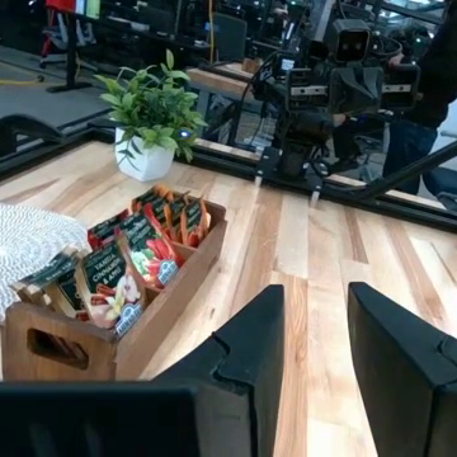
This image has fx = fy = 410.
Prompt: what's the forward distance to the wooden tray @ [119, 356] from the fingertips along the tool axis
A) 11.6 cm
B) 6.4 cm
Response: A

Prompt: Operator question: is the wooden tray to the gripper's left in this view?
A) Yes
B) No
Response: A

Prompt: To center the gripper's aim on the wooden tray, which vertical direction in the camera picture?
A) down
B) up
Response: A

